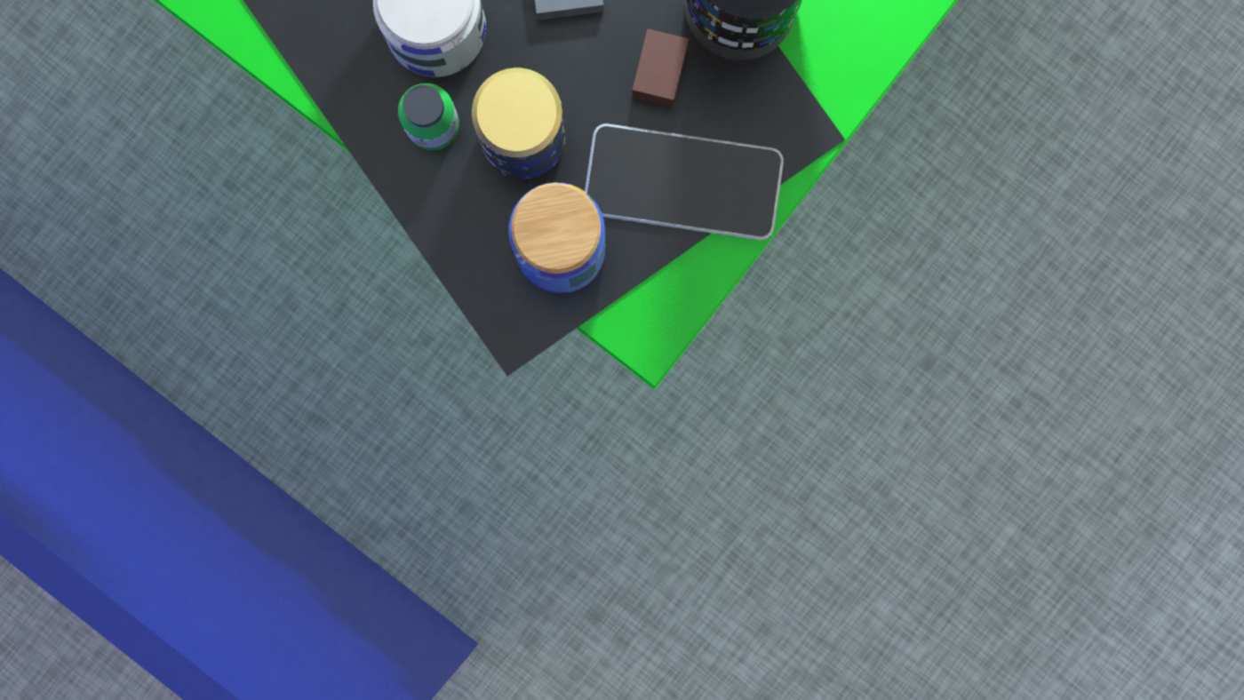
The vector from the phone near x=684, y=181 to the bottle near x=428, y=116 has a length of 0.21 metres.
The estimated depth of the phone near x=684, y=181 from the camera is 1.72 metres.
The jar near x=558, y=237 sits 1.58 metres from the camera.
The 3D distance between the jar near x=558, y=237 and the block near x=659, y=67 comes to 0.20 metres.
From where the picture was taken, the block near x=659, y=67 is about 1.70 metres away.
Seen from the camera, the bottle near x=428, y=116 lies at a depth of 1.64 metres.
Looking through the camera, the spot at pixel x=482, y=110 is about 1.61 metres away.
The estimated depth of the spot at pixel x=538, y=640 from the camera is 2.46 metres.
